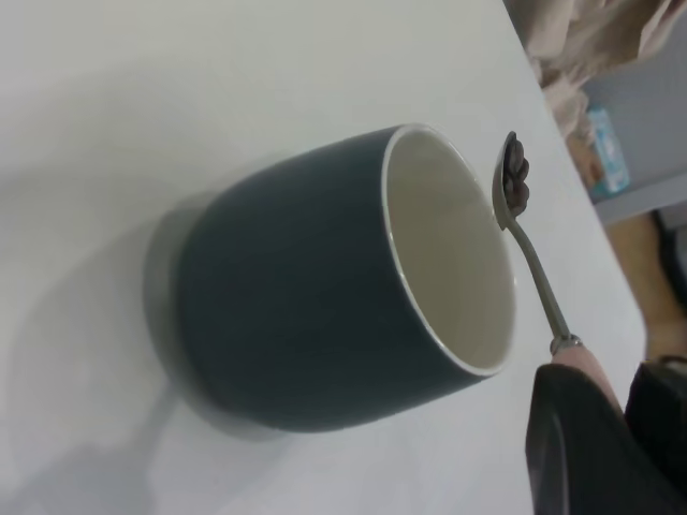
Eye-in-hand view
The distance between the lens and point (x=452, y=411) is 0.349 metres.
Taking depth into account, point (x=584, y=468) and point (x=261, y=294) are 0.114 metres apart.
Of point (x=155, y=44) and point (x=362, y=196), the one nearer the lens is point (x=362, y=196).
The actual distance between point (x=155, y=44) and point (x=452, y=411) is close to 0.228 metres.
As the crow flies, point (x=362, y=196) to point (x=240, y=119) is 0.122 metres.
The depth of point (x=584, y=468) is 0.089 metres.
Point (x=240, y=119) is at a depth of 0.277 metres.
